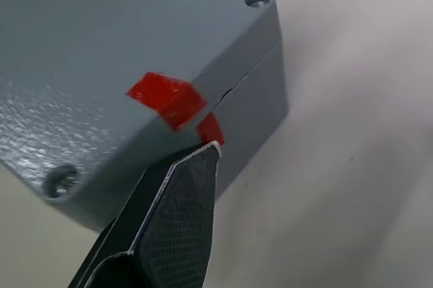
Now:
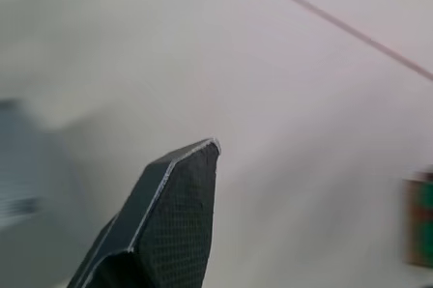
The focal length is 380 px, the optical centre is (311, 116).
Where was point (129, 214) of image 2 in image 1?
on the gripper
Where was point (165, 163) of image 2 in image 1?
on the gripper
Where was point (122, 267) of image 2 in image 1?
on the gripper
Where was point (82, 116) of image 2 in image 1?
hidden
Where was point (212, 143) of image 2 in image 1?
on the gripper
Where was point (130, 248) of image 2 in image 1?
on the gripper
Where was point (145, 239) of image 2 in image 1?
on the gripper
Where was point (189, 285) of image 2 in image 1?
on the gripper
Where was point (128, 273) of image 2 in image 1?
on the gripper
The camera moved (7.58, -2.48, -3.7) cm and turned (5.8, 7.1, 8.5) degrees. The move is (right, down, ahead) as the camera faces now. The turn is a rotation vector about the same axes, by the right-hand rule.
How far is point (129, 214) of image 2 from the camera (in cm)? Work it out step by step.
Same point in image 1: it moves with the camera, so can't triangulate
Estimated depth ~ 6.6 cm
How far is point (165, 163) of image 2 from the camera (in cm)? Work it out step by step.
Same point in image 1: it moves with the camera, so can't triangulate
Estimated depth ~ 7.8 cm
